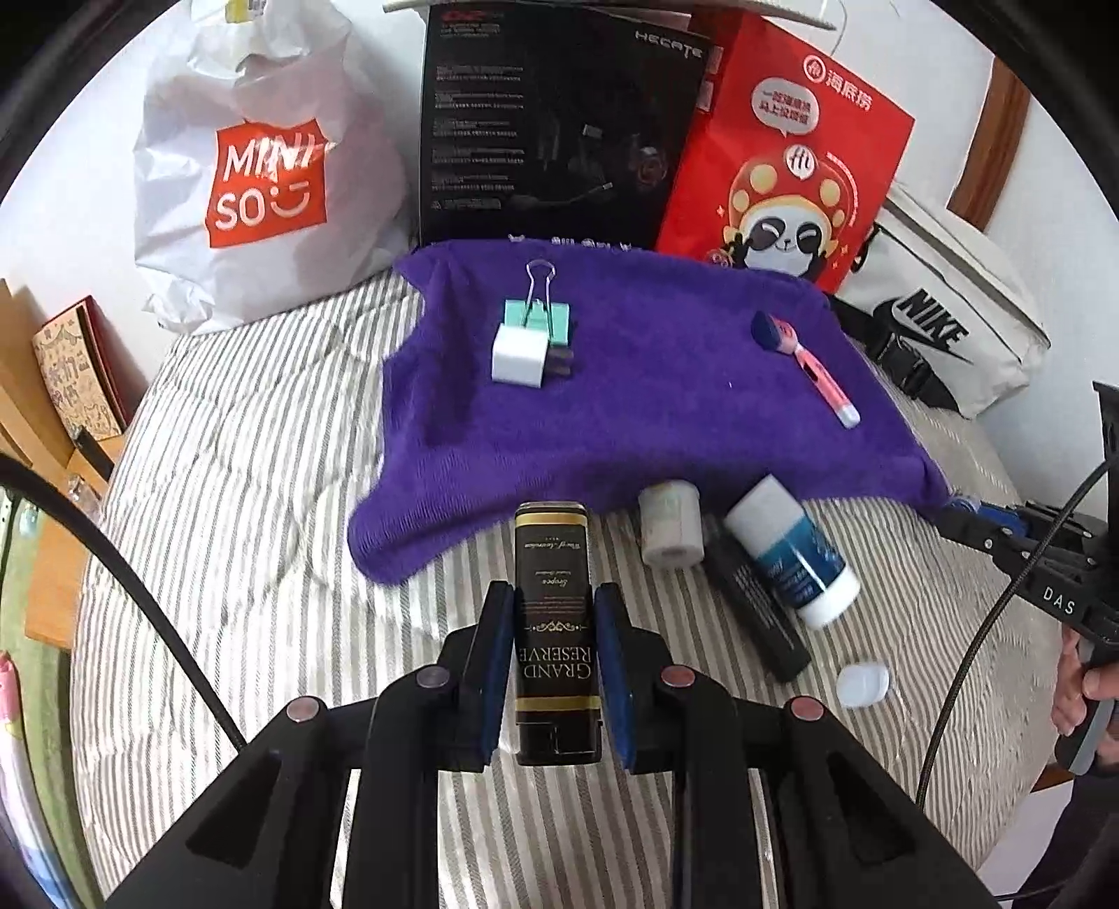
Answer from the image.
1. With the camera held level facing south, which way from centre lies the small white cap @ [864, 684], west or east?
(A) west (B) east
A
2. Which has fewer pixel columns between it and the image's left edge: the small white cap @ [864, 684] or the white cube-shaped plug adapter?
(A) the small white cap (B) the white cube-shaped plug adapter
B
3. Assuming they are the same real size, which would fill less of this camera's frame, the small white cap @ [864, 684] or the white cube-shaped plug adapter?
(A) the white cube-shaped plug adapter (B) the small white cap
A
